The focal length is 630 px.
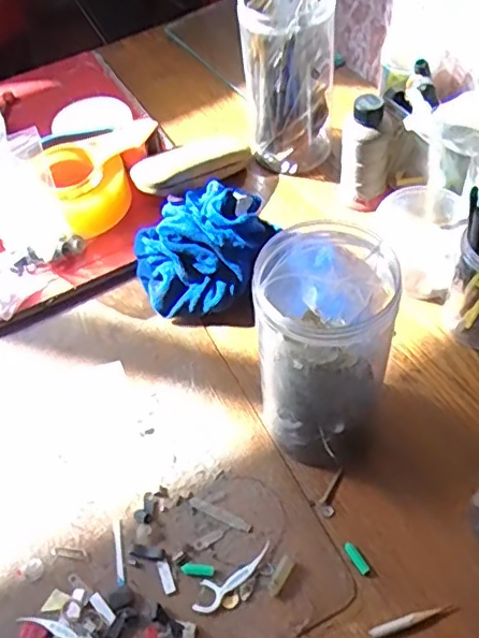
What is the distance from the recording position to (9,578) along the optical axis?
19.43 inches

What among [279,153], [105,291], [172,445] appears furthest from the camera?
[279,153]

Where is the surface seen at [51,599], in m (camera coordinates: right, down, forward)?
(-0.145, 0.215, 0.483)

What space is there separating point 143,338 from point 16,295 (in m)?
0.149

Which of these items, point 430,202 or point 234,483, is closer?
point 234,483

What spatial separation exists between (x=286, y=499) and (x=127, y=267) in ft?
0.994

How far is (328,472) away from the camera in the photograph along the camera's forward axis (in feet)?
1.771

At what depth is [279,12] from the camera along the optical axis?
67.6 centimetres

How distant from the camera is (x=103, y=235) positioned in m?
0.714

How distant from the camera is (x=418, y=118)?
0.615 meters

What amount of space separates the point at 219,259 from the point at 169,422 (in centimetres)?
16.4

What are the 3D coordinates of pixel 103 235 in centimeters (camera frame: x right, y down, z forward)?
(-15.5, -9.5, 71.4)

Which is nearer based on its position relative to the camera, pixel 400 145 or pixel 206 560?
pixel 206 560

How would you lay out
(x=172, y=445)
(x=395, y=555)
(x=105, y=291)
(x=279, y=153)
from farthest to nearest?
1. (x=279, y=153)
2. (x=105, y=291)
3. (x=172, y=445)
4. (x=395, y=555)

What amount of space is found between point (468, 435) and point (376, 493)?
9.5 centimetres

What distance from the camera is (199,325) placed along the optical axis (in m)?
0.636

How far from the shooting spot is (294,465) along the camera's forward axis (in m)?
0.544

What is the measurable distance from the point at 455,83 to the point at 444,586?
523 mm

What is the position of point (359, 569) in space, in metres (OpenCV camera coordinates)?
(0.092, 0.193, 0.492)

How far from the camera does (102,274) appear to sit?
681 mm

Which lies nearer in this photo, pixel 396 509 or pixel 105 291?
pixel 396 509

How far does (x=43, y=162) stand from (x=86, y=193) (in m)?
0.064

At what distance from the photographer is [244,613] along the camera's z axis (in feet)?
1.564
